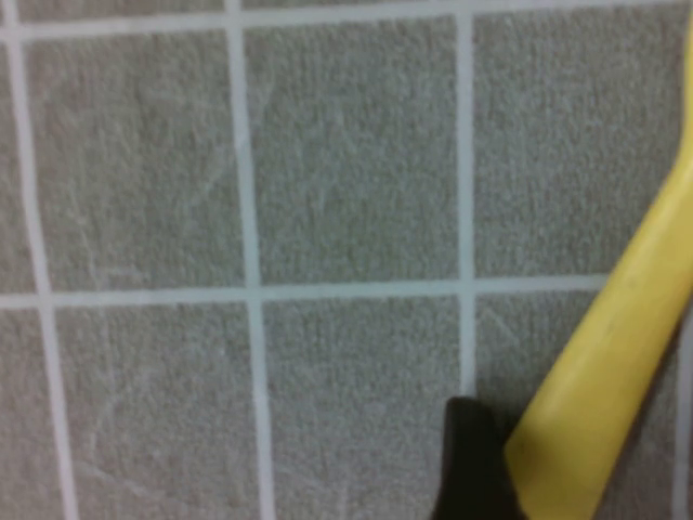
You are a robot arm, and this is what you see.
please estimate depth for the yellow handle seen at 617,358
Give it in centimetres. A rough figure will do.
11 centimetres
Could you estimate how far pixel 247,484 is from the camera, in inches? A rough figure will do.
5 inches
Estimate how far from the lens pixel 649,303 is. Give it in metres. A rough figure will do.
0.11 metres
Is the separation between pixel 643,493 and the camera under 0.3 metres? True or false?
True
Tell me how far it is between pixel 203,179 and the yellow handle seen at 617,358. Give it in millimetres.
81 millimetres
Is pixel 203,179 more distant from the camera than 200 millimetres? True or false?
False
